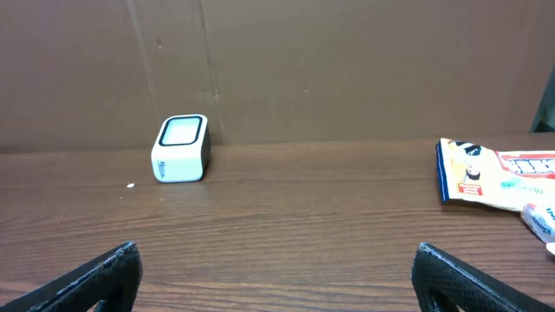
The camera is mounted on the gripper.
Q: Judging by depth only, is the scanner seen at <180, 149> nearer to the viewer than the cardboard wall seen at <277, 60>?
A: Yes
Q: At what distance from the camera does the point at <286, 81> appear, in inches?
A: 23.1 inches
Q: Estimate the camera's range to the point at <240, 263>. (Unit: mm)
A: 330 millimetres
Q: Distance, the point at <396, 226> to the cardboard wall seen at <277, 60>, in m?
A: 0.384 metres
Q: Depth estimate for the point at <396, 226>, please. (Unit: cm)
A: 36.6 centimetres
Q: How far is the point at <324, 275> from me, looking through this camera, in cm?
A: 30.4 centimetres
